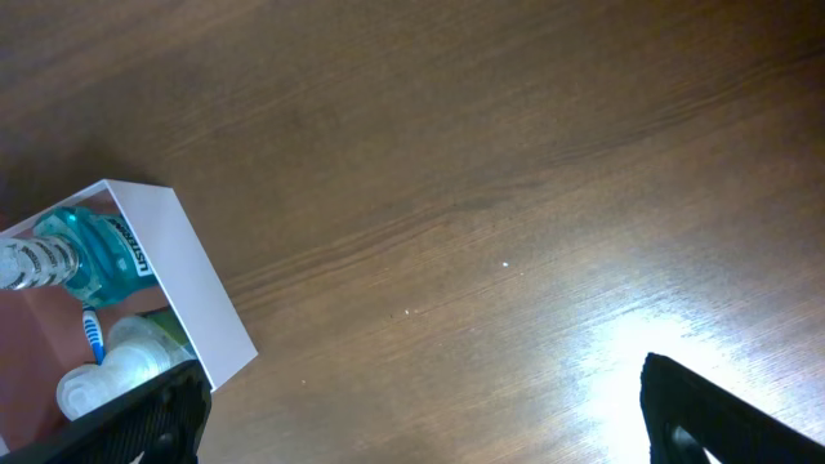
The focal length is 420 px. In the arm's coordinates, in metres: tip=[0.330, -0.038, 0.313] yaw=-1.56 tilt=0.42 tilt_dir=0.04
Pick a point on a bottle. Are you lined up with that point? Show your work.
Bottle: at (84, 255)
Going straight down, the gripper lands at: (413, 263)
Error right in the picture: about -0.226 m
Error up in the picture: about 0.015 m
Picture right, in the arm's axes = (cos(yaw), sin(yaw)) = (cos(-1.56), sin(-1.56)) = (0.011, -1.000)
Picture up, in the arm's axes = (-sin(yaw), cos(yaw)) = (1.000, 0.011)
Move = error right * picture right + error up * picture up = -0.226 * (0.011, -1.000) + 0.015 * (1.000, 0.011) = (0.013, 0.226) m
Goal = tip + move = (0.330, -0.038) + (0.013, 0.226) = (0.343, 0.188) m
Length of the move = sqrt(0.013^2 + 0.226^2) = 0.226 m
Lined up (within 0.02 m)? 0.226 >= 0.02, so no
